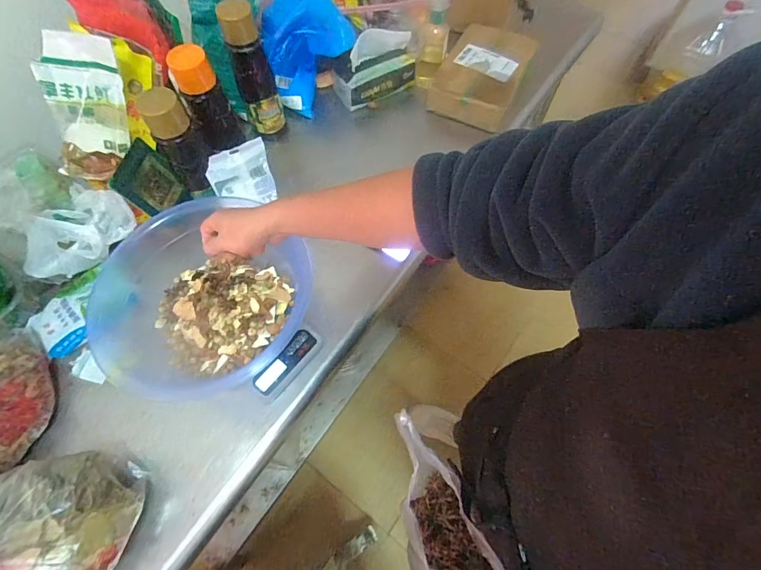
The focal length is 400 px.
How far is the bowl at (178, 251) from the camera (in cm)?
61.3
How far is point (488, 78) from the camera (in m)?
0.817
